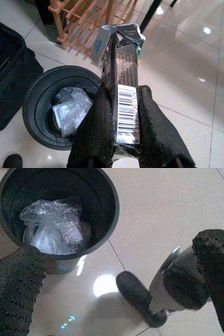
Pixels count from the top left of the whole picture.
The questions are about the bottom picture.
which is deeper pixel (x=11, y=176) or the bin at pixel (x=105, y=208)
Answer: The bin at pixel (x=105, y=208), I'd say.
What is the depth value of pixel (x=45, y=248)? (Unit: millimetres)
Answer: 651 millimetres.
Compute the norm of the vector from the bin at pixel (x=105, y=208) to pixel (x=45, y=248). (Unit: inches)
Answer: Estimated: 7.9 inches.
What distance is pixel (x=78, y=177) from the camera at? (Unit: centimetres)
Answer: 59.4 centimetres or so.
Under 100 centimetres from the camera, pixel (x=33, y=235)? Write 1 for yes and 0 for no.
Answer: 1
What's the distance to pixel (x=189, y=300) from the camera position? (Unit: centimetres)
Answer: 41.2 centimetres from the camera.
